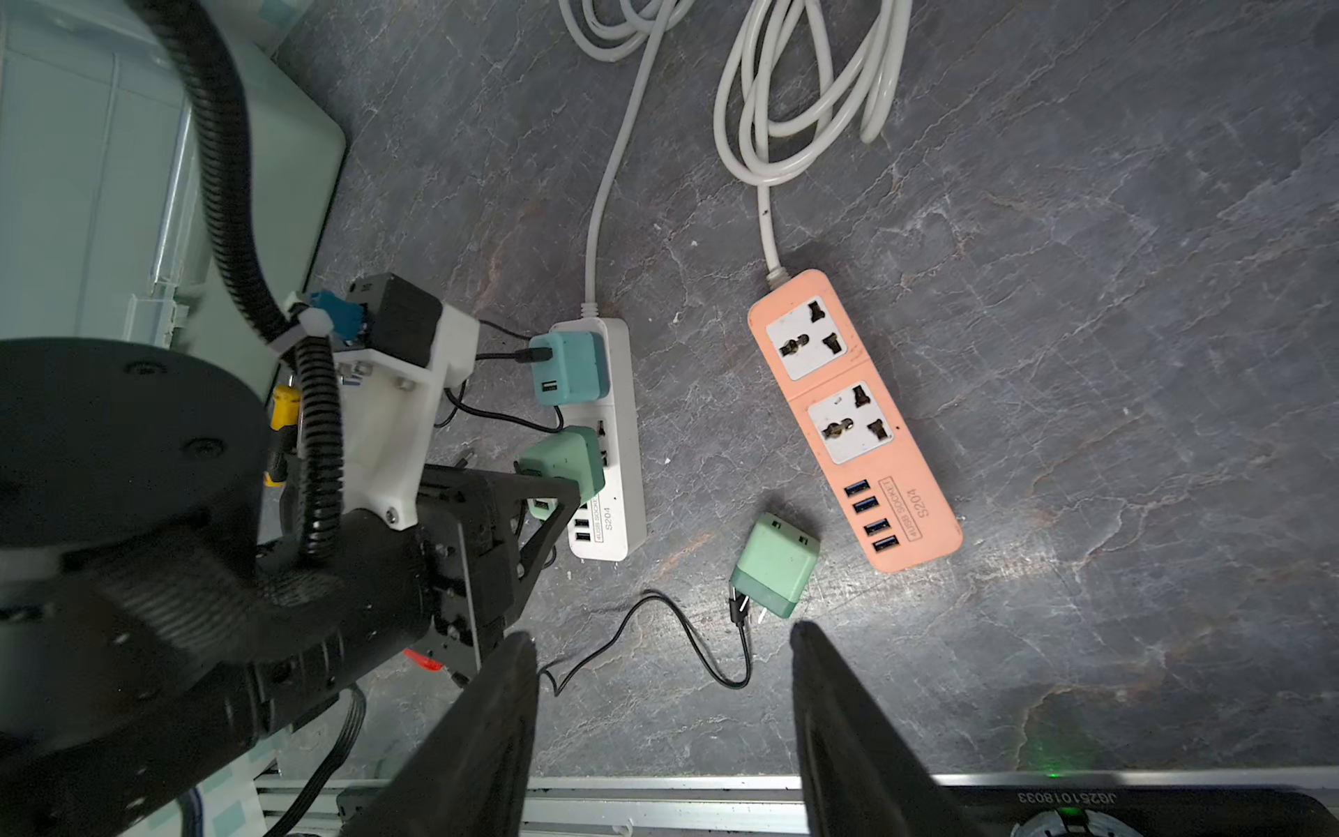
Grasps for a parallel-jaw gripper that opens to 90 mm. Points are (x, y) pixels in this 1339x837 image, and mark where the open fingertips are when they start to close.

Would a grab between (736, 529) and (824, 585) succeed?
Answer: Yes

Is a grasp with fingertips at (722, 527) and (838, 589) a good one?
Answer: Yes

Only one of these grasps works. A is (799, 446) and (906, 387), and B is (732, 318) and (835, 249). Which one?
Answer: A

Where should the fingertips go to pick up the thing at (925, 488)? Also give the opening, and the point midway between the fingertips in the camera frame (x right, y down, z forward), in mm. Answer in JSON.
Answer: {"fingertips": [[796, 444], [909, 386]], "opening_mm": 71, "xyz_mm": [114, 6, 280]}

